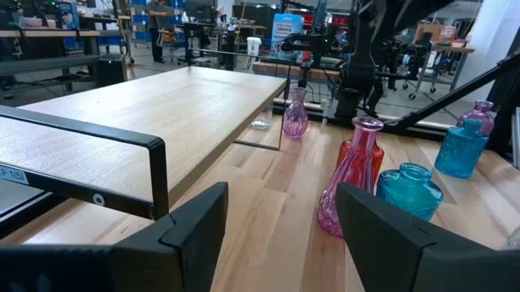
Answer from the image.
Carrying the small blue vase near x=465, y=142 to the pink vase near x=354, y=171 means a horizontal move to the left in the frame.
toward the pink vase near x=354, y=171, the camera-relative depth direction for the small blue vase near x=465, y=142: closer
